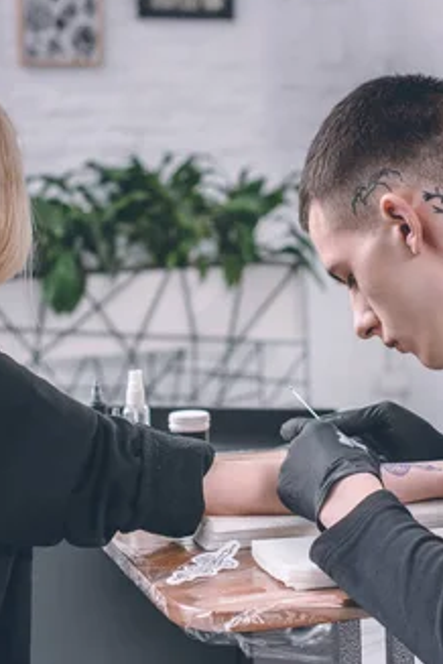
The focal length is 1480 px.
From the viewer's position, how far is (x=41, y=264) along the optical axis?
391 centimetres

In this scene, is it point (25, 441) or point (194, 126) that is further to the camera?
point (194, 126)

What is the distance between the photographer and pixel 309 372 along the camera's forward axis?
429 cm

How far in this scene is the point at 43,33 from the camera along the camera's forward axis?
4.38 metres

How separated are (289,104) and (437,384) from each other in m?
1.00

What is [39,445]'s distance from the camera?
1.13 m

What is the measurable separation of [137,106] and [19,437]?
346 cm

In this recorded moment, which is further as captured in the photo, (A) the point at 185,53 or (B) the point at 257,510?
(A) the point at 185,53

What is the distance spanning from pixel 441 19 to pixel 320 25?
0.42 meters

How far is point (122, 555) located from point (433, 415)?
3188mm

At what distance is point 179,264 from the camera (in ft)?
13.2

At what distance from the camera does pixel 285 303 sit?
4187mm

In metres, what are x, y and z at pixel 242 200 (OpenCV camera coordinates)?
(0.06, -0.37, 4.12)

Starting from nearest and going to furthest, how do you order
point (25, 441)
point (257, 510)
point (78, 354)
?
point (25, 441) → point (257, 510) → point (78, 354)

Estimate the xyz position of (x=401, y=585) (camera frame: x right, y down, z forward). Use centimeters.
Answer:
(14, 19, 113)

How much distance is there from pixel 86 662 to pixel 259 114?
2.83 m

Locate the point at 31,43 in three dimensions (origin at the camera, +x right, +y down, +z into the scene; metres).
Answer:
(-0.56, -0.85, 4.37)

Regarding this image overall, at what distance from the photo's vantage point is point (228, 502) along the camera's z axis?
1482 mm

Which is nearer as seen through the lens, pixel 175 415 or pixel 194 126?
pixel 175 415

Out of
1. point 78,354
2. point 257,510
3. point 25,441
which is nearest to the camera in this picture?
point 25,441

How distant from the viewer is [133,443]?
1.23 meters

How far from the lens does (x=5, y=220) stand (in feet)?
4.01

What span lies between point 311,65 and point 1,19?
98 cm
